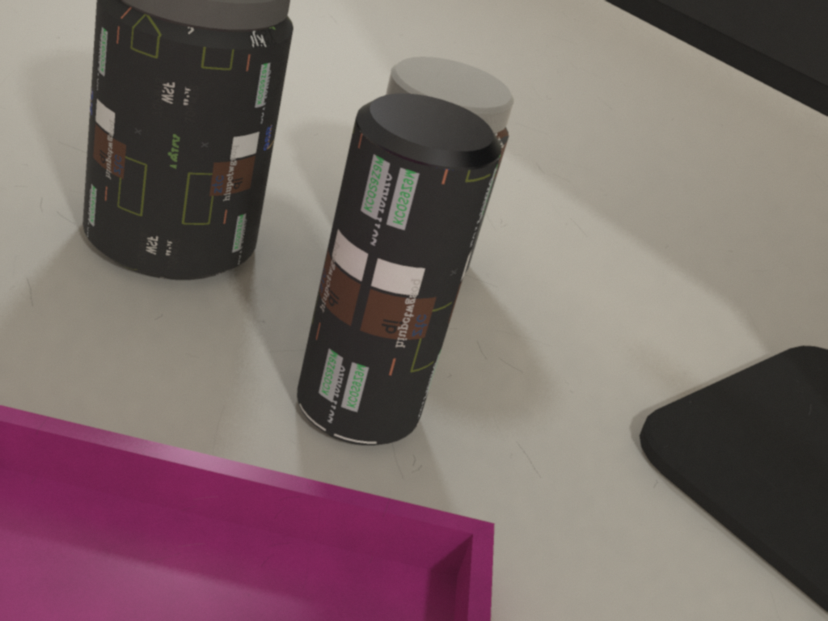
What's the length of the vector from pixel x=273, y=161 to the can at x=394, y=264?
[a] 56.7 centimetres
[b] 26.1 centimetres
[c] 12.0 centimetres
[b]
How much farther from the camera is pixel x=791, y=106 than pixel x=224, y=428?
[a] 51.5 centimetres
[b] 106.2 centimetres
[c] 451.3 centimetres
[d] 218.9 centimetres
[a]
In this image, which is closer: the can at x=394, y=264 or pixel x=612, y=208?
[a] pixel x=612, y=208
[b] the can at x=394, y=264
[b]
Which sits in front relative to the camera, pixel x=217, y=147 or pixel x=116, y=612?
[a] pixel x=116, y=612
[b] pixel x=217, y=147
[a]
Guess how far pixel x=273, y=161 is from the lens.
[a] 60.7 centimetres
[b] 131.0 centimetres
[a]
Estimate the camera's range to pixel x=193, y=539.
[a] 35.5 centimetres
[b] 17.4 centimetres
[a]
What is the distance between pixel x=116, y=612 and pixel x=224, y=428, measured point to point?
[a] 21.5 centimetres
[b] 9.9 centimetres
[b]
